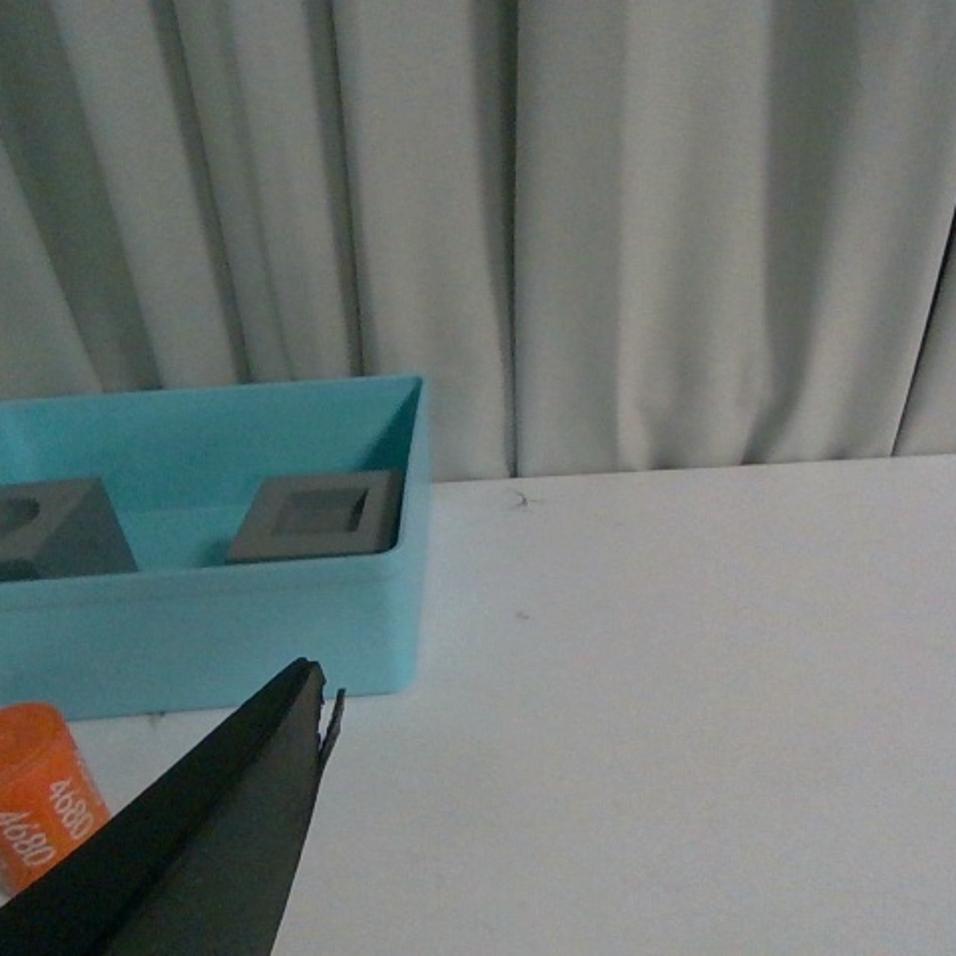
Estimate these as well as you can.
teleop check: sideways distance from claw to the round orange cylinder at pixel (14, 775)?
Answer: Estimate: 8.9 in left.
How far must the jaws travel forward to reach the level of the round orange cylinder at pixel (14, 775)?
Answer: Approx. 5.6 in.
